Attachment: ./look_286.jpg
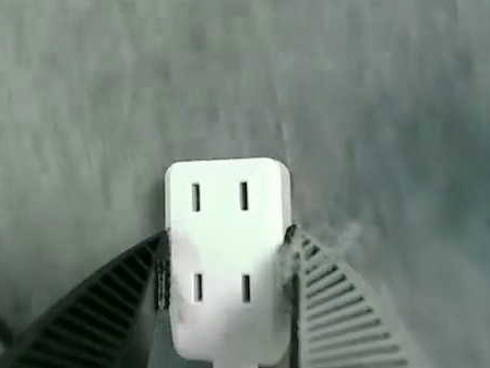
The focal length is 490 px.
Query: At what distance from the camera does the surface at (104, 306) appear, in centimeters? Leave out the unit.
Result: 9.9
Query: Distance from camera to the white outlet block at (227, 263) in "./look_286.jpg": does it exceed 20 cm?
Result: no
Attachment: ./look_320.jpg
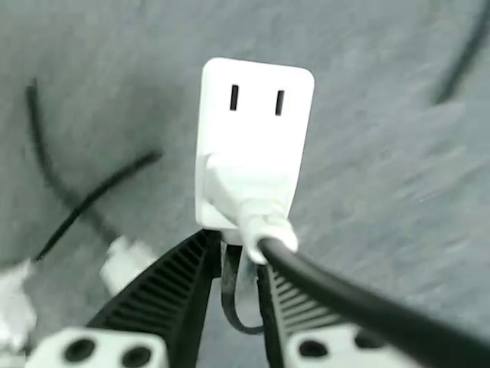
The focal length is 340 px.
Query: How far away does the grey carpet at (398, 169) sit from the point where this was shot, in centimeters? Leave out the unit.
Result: 18.4
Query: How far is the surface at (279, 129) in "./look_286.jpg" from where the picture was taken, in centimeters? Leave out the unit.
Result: 12.4
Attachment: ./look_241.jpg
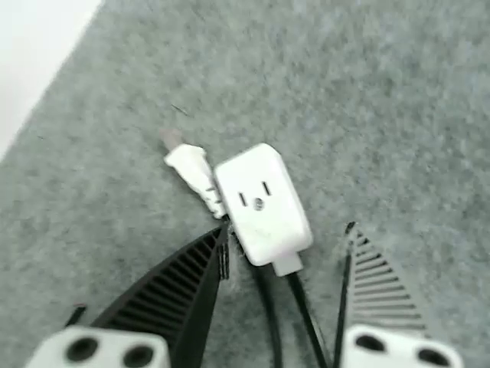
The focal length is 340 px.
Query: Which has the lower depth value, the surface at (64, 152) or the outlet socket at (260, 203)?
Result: outlet socket at (260, 203)
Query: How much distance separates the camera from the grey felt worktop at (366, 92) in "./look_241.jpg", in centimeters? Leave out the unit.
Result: 15.2
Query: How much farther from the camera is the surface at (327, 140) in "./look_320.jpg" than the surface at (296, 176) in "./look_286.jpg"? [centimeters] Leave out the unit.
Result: 6.5
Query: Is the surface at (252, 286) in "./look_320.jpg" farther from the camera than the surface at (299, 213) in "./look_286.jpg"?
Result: yes
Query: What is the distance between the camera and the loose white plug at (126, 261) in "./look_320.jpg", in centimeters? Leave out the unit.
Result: 20.8
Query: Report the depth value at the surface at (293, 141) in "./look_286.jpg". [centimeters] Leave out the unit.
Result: 12.3
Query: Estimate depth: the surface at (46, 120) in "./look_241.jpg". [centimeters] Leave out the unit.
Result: 22.3
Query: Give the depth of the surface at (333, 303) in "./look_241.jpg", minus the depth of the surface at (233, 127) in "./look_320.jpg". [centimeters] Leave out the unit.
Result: 3.6
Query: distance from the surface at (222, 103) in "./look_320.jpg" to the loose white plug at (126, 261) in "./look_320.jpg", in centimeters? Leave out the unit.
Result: 13.8
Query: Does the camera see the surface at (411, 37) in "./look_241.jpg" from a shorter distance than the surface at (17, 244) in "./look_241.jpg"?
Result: yes
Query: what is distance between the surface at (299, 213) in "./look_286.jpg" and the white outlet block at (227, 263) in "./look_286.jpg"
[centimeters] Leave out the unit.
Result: 2.2
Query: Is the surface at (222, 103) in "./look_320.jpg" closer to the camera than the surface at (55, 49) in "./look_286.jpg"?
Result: yes
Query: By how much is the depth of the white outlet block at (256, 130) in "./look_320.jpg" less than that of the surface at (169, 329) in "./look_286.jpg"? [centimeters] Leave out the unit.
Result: 2.0
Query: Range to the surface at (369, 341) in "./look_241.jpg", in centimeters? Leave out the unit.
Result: 7.5
